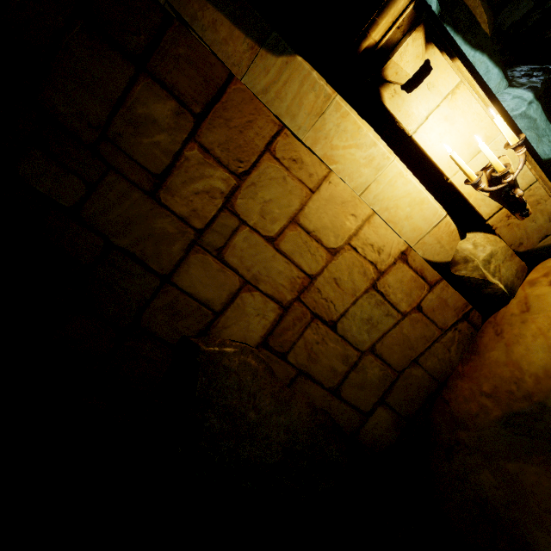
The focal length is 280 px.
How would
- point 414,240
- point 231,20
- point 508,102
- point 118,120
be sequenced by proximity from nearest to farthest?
point 231,20 < point 118,120 < point 414,240 < point 508,102

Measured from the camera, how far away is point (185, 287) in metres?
2.44

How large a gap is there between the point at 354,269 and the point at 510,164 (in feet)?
4.56

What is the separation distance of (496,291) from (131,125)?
3511 mm

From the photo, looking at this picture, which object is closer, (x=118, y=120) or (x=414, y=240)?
(x=118, y=120)

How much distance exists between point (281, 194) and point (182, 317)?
139 centimetres

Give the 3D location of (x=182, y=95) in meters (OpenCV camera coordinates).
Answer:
(-0.70, -1.36, 2.08)

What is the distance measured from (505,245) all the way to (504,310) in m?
0.65

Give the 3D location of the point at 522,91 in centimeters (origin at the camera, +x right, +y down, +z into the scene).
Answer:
(288, -214, 321)

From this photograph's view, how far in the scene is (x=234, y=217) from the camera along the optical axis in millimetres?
2398

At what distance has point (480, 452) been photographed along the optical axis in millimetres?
2762

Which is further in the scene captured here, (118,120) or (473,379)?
(473,379)

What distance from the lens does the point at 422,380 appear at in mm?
3100

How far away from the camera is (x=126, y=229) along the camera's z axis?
2.27 meters

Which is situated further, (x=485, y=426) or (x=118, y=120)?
(x=485, y=426)

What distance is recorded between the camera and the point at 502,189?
2.32 meters

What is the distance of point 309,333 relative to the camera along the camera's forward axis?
2.76 m

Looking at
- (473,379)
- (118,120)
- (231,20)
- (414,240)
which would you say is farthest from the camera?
(473,379)

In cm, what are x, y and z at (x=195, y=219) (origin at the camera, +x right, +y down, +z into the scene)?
(-68, -48, 237)

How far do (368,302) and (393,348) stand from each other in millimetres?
635

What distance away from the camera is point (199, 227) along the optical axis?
238 centimetres

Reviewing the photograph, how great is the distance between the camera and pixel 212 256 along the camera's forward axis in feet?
8.03

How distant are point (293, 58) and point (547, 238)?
2723 mm
